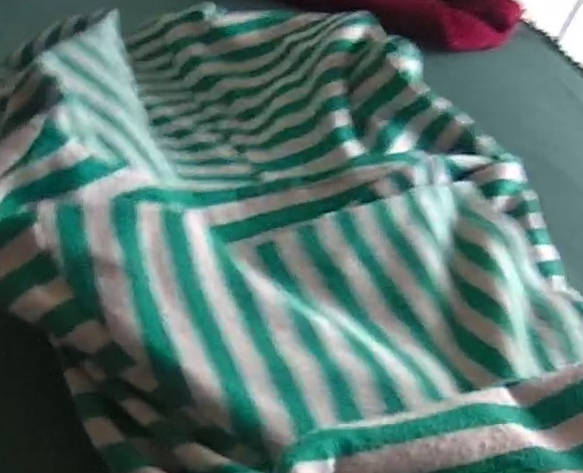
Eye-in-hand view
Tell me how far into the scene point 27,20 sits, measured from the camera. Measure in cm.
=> 42.8
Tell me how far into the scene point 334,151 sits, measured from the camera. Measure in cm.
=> 32.8
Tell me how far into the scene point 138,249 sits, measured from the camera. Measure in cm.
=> 21.9
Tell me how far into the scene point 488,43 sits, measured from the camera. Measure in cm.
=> 55.4
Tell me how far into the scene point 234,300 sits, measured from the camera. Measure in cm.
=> 22.7
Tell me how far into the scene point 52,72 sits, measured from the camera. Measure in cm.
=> 25.3
